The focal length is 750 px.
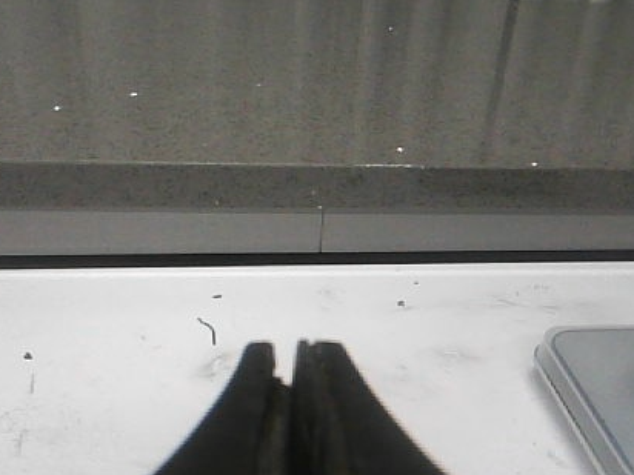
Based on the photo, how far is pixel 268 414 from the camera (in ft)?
0.322

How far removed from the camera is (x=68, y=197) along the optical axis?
58.1 cm

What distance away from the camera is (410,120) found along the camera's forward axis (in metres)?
0.692

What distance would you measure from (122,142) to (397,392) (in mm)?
293

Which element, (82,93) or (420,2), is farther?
(420,2)

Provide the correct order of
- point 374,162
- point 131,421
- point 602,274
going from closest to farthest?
point 131,421 → point 374,162 → point 602,274

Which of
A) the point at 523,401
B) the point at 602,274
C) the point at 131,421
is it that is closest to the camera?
the point at 131,421

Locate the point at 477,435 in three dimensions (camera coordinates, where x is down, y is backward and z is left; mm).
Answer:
(125, -483, -101)

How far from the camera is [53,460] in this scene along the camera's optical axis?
43.8cm

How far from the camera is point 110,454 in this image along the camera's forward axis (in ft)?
1.459

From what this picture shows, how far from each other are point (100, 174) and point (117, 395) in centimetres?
17.8

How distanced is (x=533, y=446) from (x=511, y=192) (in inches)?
8.99

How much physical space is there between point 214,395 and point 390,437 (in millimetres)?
424

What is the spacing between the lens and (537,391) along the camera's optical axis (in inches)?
20.62

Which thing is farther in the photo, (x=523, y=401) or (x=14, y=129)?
(x=14, y=129)

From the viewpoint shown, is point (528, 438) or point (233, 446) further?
point (528, 438)

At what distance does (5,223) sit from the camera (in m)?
0.587

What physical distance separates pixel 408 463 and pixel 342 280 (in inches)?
21.42

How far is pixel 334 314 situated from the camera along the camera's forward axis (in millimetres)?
584

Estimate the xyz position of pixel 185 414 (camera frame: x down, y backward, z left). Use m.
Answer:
(0.112, -0.478, 0.083)

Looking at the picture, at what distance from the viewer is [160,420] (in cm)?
47.2

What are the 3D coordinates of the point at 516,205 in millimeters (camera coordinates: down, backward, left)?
(-27, -639, -167)

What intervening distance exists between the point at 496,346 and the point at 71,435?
303mm
